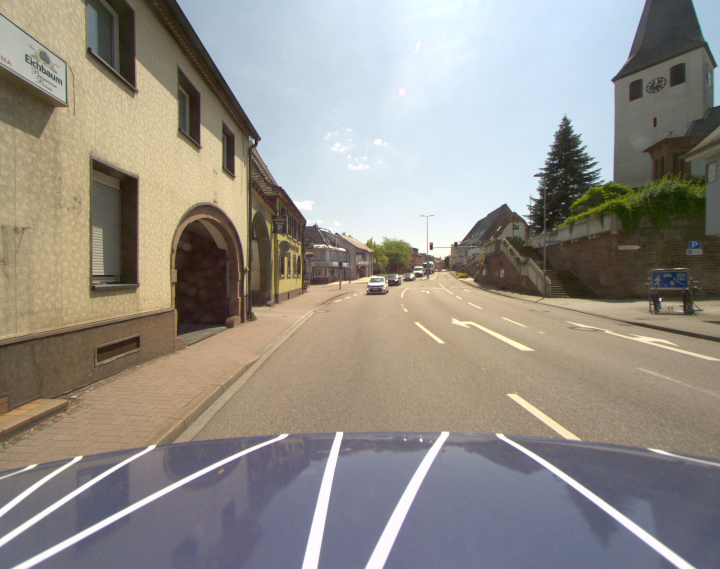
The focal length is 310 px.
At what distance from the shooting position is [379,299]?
828 inches

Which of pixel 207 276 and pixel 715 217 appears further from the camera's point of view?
pixel 715 217

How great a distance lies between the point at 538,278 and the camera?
23444 millimetres

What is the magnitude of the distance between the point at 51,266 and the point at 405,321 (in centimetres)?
933

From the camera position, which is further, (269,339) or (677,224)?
(677,224)

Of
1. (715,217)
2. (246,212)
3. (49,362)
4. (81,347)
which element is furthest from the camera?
(715,217)

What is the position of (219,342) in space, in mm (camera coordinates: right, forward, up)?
(-3624, 7798, -1474)

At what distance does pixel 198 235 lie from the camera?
378 inches

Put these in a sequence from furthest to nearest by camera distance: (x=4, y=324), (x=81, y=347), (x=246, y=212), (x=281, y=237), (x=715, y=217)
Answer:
(x=281, y=237), (x=715, y=217), (x=246, y=212), (x=81, y=347), (x=4, y=324)

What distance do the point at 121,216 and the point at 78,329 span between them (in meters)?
1.86

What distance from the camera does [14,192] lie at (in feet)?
9.48

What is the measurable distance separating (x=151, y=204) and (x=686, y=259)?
24646 mm

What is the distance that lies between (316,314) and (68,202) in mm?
10471

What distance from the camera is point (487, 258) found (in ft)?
138

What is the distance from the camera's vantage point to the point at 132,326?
4569 mm

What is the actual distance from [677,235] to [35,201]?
1006 inches

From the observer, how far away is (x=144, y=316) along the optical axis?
4.92 m

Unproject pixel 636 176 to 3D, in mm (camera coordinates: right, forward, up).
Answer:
(29704, 35605, 11727)

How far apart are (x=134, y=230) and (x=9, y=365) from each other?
8.12ft

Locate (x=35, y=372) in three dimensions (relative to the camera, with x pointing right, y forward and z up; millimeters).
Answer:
(-3411, 3074, -917)

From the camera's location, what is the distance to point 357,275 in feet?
214

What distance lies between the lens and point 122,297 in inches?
174

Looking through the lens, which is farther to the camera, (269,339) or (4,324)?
(269,339)
